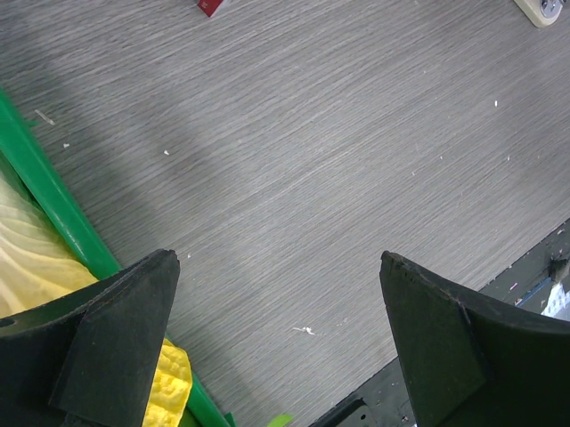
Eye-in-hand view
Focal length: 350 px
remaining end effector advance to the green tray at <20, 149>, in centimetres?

3.2 cm.

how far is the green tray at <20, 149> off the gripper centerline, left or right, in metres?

Left 0.106 m.

